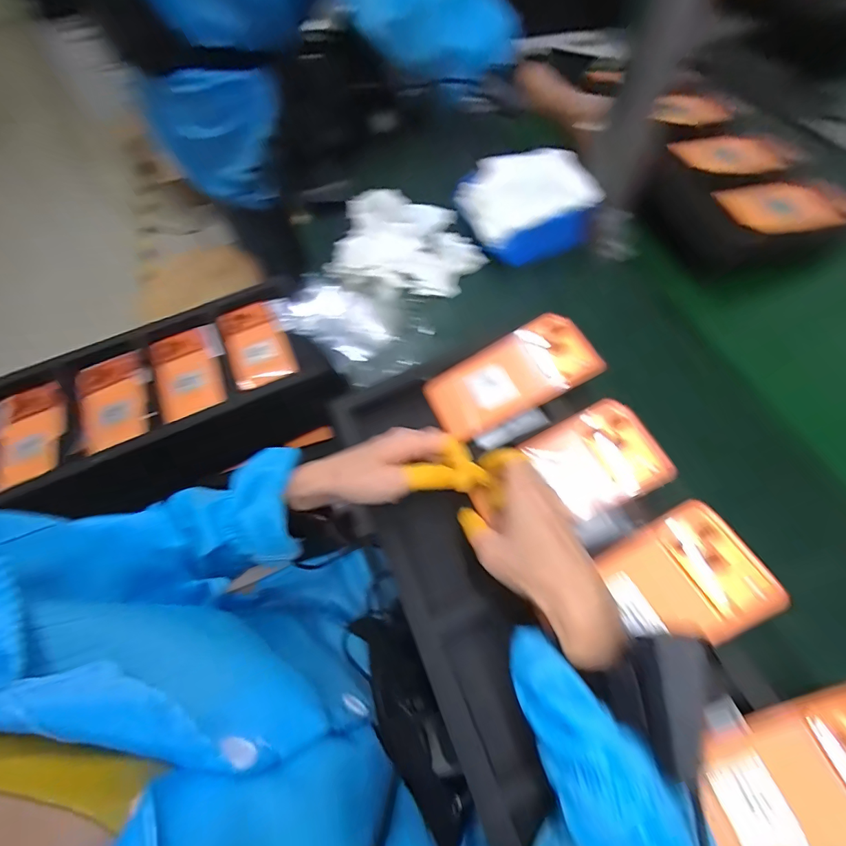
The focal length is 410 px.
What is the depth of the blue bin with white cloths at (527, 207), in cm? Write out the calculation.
Edge pixels: (453, 199), (602, 199)
Actual size ≈ 19.6 cm
Size in pixels = 602 - 453 = 149 px
Distance from the camera = focal length × actual size / size in pixels = 410 × 19.6 / 149 = 53.9 cm
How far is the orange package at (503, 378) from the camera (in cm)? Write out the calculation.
Edge pixels: (437, 419), (585, 336)
Actual size ≈ 17.9 cm
Size in pixels = √((585 - 437)² + (419 - 336)²) = 170 px
Distance from the camera = focal length × actual size / size in pixels = 410 × 17.9 / 170 = 43.2 cm
